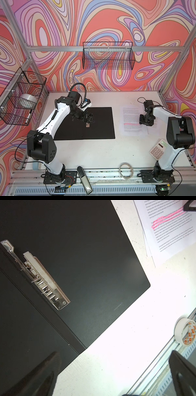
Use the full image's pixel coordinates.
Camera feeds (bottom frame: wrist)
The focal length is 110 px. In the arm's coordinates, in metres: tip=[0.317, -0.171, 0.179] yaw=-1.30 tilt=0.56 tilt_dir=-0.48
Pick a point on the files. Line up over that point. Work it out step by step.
Files: pixel (172, 225)
Spot straight below the gripper: (82, 316)
Error right in the image: about 0.275 m
Error up in the image: about 0.239 m
Image right, in the arm's axes = (cos(yaw), sin(yaw)) = (cos(-1.30), sin(-1.30)) = (0.267, -0.964)
Image up, in the arm's axes = (-sin(yaw), cos(yaw)) = (0.964, 0.267)
Move = error right * image right + error up * image up = 0.275 * (0.267, -0.964) + 0.239 * (0.964, 0.267) = (0.304, -0.201) m
Target = tip + move = (0.317, -0.171) + (0.304, -0.201) = (0.621, -0.372) m
Length of the move = sqrt(0.304^2 + (-0.201)^2) = 0.364 m
Lined up to begin with (within 0.02 m)? 0.364 >= 0.02, so no
